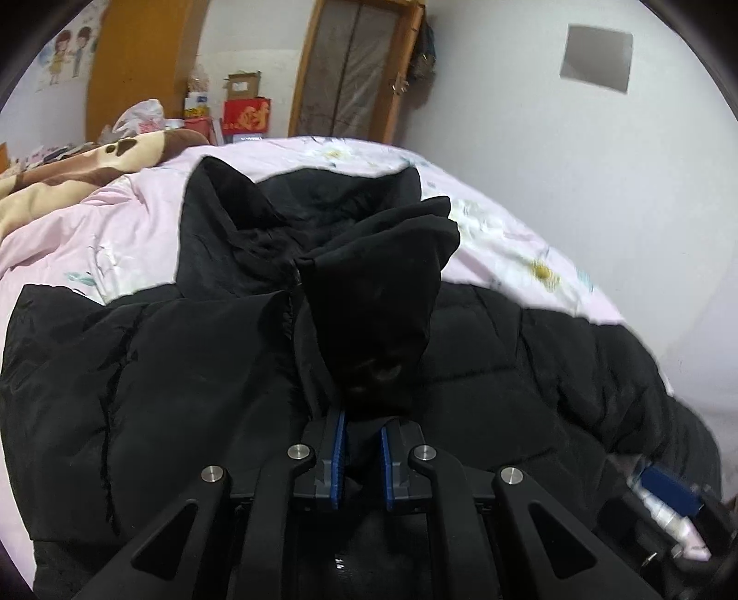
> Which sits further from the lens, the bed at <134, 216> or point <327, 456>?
The bed at <134, 216> is further away.
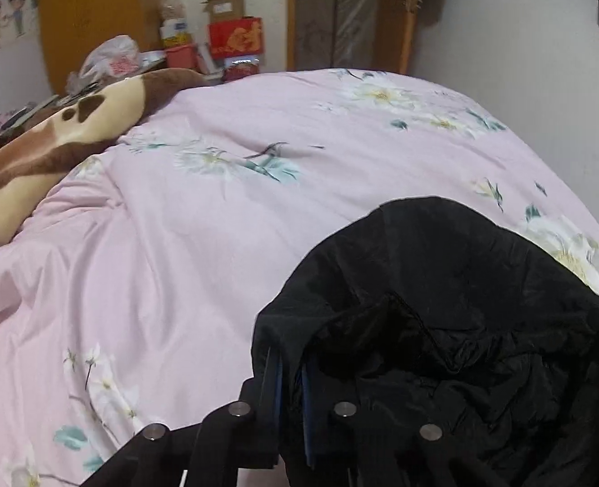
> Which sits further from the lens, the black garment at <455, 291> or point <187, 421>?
The black garment at <455, 291> is further away.
